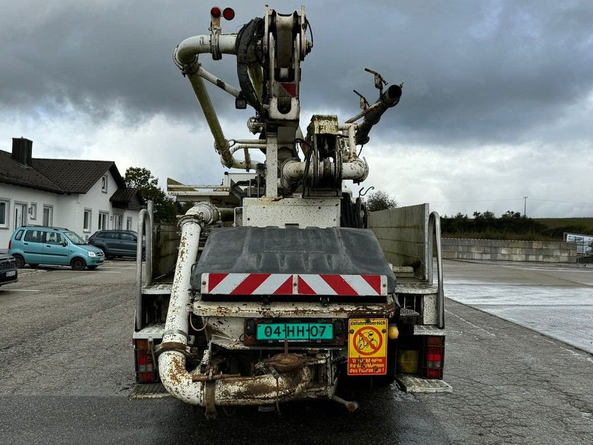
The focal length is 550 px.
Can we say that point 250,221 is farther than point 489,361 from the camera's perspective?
No

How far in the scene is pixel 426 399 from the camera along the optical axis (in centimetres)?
518

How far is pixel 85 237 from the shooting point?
34.6 metres

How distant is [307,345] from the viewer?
3610 mm

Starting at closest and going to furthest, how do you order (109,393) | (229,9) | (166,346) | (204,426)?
(166,346) → (204,426) → (109,393) → (229,9)

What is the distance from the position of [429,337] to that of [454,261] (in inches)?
1212

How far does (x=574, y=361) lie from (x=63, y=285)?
12721 mm

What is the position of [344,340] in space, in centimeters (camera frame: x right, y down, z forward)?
(32, 78, 363)

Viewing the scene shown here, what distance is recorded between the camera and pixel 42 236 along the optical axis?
67.4 ft

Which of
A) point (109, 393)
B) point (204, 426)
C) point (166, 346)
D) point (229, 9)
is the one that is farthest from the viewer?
point (229, 9)

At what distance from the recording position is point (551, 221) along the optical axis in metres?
66.2

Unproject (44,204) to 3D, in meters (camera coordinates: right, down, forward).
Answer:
(-13.87, -1.00, 30.81)

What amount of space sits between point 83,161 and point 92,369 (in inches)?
1328

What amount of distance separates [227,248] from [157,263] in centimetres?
117

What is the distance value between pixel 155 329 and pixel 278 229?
1217 mm

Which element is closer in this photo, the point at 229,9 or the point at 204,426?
the point at 204,426

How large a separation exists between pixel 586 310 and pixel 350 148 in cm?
859

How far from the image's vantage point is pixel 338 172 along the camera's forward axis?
17.5 ft

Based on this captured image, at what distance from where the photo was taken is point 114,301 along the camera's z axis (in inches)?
461

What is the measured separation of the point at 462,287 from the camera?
53.4 feet

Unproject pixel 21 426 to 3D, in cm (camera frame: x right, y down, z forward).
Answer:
(-213, 159, 431)

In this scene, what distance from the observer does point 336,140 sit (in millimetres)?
5481
